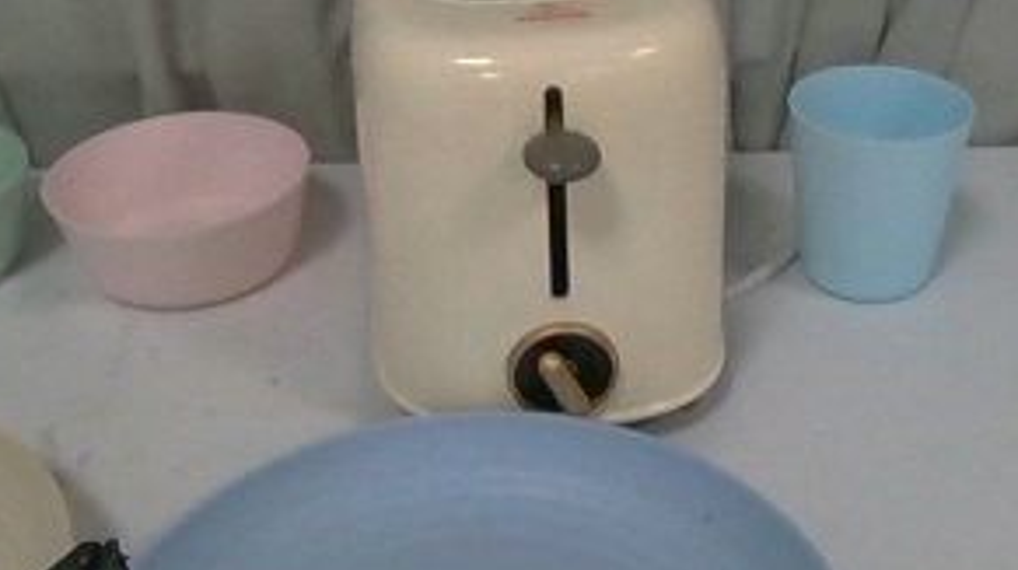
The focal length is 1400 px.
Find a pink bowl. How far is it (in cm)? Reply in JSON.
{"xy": [162, 176], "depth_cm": 67.5}
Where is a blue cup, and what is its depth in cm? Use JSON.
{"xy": [855, 218], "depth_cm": 58.3}
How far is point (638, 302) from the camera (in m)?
0.49
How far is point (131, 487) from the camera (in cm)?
50.6
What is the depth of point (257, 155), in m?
0.67
